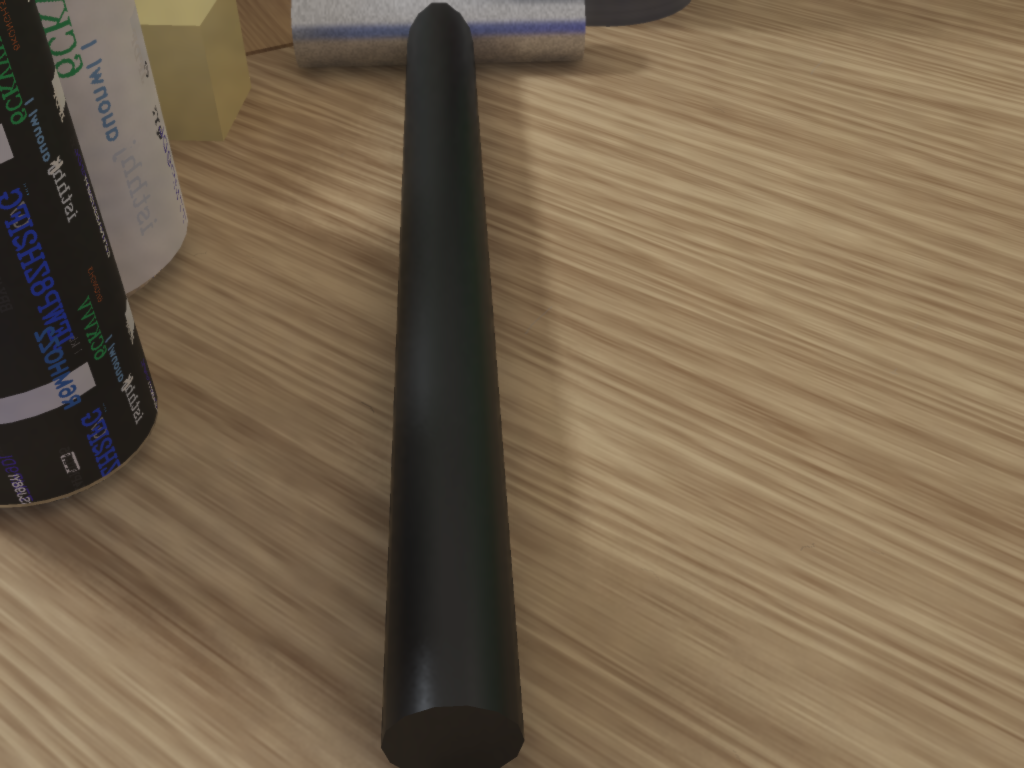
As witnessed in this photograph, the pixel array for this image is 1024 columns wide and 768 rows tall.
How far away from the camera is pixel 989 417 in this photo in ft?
0.86

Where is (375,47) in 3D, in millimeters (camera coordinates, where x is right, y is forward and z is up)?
(-52, 393, 127)

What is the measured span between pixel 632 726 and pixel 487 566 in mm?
41

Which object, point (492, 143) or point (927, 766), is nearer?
point (927, 766)

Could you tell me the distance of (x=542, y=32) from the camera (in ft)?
1.29

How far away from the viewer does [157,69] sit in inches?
13.66

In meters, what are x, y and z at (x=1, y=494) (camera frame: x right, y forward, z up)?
(-0.113, 0.230, -0.024)

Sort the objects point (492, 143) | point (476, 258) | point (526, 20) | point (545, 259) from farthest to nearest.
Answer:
point (526, 20), point (492, 143), point (545, 259), point (476, 258)

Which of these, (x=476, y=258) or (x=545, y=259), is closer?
(x=476, y=258)

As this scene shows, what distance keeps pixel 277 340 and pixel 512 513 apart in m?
0.09

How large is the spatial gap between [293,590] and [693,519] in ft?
0.29

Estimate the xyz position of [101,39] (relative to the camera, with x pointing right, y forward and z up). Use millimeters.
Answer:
(-100, 253, 84)

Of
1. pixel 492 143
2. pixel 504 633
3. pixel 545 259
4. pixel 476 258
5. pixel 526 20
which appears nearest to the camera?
pixel 504 633

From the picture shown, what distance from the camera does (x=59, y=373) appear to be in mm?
217

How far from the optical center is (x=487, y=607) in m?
0.19

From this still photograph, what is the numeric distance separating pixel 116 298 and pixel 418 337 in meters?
0.07

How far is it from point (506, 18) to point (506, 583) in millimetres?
260

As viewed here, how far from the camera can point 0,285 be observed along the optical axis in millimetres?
198

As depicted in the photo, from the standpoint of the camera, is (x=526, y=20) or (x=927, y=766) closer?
(x=927, y=766)

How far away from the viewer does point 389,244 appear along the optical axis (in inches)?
12.49

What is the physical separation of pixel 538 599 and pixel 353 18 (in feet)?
0.84

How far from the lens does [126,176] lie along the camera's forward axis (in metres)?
0.27

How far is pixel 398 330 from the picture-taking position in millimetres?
259
